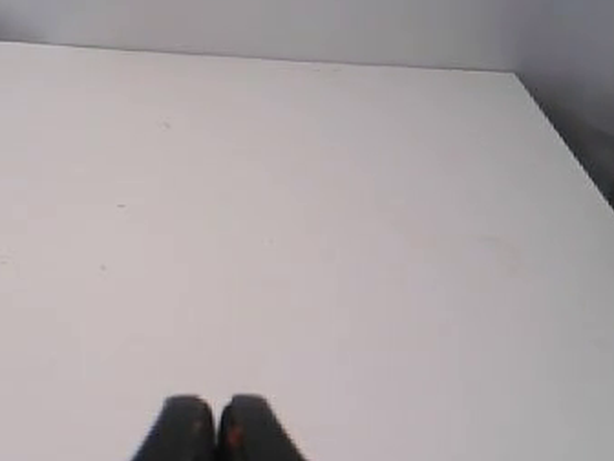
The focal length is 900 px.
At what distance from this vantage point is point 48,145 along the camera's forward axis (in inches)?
20.85

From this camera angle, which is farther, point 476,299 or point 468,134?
point 468,134

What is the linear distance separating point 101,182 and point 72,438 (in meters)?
0.20

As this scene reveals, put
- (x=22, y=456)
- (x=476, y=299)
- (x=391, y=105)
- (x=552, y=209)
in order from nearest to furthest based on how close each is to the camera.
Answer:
(x=22, y=456) → (x=476, y=299) → (x=552, y=209) → (x=391, y=105)

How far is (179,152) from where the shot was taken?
54.2 centimetres

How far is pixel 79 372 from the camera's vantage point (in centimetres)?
36.3

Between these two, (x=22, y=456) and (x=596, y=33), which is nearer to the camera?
(x=22, y=456)

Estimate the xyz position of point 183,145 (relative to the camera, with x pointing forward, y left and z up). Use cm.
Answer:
(55.0, 7.6, 5.2)

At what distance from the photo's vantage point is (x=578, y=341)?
431mm

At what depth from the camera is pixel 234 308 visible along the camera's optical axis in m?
0.42

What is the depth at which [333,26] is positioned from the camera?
0.68m

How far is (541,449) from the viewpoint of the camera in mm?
366

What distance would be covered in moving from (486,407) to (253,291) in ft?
0.39

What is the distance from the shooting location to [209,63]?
0.67 metres

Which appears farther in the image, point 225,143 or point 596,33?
point 596,33

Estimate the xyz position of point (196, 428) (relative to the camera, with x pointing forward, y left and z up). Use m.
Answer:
(0.104, 0.013, -0.023)

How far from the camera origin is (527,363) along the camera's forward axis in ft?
1.35

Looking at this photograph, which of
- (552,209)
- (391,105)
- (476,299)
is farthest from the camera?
(391,105)

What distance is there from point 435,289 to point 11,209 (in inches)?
8.74

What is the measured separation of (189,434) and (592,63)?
2.142 ft

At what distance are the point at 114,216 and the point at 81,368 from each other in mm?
123

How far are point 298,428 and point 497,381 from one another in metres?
0.10

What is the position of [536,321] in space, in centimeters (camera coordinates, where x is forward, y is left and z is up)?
(44.1, -10.7, -4.3)
